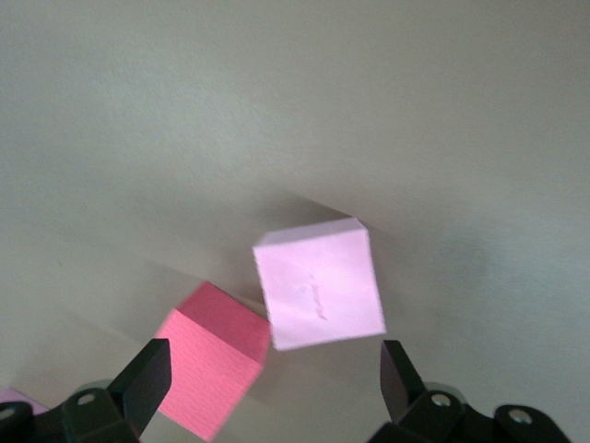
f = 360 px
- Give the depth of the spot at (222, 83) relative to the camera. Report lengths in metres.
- Close to 0.24 m.
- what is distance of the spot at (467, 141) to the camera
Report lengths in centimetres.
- Depth: 24 cm.
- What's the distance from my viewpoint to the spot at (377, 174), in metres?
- I'd say 0.24 m.
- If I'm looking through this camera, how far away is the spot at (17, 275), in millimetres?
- 266 mm or so.
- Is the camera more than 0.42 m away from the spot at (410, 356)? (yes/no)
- No.
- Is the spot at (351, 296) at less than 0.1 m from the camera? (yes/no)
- No.
